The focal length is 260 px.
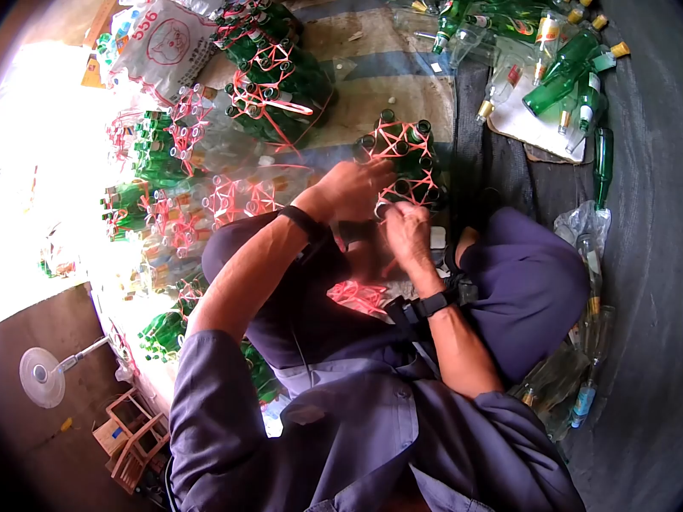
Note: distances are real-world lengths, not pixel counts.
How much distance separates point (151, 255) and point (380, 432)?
2.818 ft

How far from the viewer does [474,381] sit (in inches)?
11.49

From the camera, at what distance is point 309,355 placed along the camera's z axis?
1.376 ft

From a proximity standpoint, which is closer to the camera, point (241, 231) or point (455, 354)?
point (455, 354)

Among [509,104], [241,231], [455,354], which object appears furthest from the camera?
[509,104]

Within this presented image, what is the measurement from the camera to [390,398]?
0.28 metres

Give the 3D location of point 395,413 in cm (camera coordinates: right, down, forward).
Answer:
(5.6, 17.2, 24.5)

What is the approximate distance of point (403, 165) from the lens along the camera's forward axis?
1.866 feet

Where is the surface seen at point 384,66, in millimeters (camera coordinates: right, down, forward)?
(111, -556, 619)

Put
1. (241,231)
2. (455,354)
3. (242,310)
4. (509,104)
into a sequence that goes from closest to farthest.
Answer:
1. (242,310)
2. (455,354)
3. (241,231)
4. (509,104)

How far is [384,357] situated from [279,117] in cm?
58.2

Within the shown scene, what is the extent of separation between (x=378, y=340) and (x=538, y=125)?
71.2 centimetres

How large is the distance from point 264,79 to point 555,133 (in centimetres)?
81.0

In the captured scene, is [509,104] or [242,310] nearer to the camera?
[242,310]

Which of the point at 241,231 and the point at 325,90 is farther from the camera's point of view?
the point at 325,90

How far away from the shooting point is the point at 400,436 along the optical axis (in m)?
0.21

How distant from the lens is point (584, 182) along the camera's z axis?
0.50 m

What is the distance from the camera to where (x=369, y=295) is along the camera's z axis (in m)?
0.78

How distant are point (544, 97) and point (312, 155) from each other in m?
0.70

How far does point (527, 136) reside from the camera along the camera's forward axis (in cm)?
54.2

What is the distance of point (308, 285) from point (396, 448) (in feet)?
0.96

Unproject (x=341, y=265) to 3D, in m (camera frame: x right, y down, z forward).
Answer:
(0.000, 0.021, 0.594)

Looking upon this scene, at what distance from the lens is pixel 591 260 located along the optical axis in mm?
493
